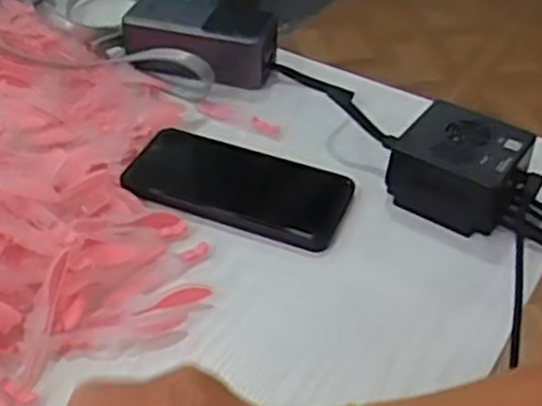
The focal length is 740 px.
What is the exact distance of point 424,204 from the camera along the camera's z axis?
0.519 metres

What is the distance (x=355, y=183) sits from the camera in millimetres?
552

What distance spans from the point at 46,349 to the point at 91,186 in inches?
4.84

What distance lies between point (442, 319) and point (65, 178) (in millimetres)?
264

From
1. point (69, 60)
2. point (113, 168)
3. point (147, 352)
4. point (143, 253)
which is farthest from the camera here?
point (69, 60)

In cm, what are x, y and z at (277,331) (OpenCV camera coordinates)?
(0.4, 7.7, 45.0)

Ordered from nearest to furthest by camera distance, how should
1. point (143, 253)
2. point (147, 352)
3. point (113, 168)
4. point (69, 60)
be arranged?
point (147, 352), point (143, 253), point (113, 168), point (69, 60)

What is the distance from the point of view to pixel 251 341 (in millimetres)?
444

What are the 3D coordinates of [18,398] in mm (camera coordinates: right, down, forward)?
(-137, 106, 398)

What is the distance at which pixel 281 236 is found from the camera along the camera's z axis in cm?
50.2

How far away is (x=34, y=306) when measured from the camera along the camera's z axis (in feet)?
1.386

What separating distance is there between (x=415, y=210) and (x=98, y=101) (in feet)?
0.856

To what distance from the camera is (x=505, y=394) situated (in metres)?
0.365

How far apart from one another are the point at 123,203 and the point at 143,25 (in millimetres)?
199

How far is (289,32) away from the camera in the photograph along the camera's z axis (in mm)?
2588

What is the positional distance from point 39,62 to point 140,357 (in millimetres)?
291

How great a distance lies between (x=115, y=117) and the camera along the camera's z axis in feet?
1.857

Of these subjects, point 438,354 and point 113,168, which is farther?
point 113,168

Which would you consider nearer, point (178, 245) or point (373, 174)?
point (178, 245)

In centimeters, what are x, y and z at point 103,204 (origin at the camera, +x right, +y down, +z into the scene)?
(-11.4, 0.1, 49.9)

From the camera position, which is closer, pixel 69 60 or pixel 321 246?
pixel 321 246

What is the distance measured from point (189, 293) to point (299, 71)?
0.285 m

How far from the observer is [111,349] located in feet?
1.402
